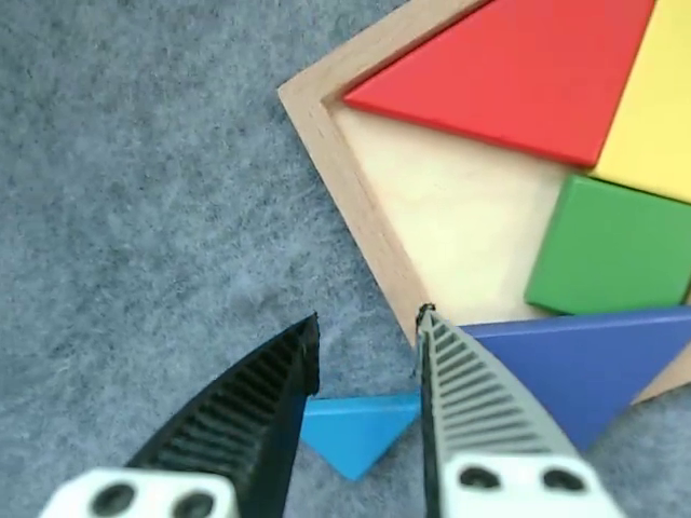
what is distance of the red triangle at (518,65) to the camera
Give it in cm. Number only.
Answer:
12.5
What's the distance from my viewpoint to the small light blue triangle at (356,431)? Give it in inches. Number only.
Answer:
5.8
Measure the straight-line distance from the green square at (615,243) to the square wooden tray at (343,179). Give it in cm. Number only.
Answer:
7.3
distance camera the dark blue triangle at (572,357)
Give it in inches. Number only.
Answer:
4.8
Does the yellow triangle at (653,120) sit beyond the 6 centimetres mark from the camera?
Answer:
yes
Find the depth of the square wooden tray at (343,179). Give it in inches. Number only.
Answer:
5.5
